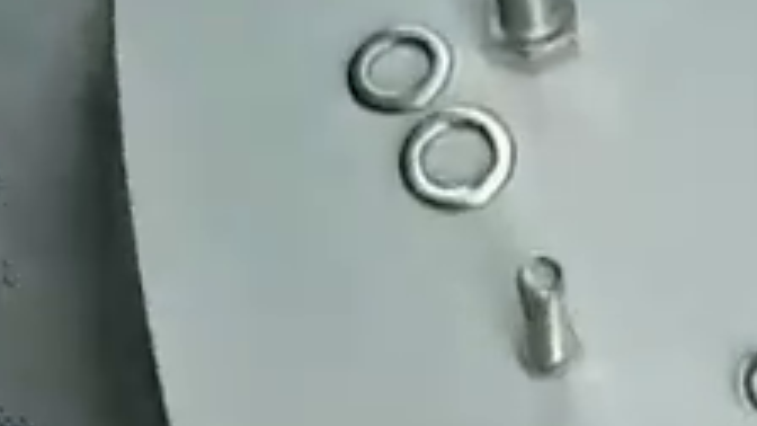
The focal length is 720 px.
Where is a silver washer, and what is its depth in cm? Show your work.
Pixel: (454, 194)
Edge pixels: (403, 157), (511, 157)
Size in pixels = 511 - 403 = 108 px
Actual size ~ 3.3 cm
Depth = focal length * actual size / size in pixels = 720 * 3.3 / 108 = 22.0 cm
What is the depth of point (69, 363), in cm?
22.3
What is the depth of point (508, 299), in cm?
20.0
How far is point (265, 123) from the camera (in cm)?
23.5
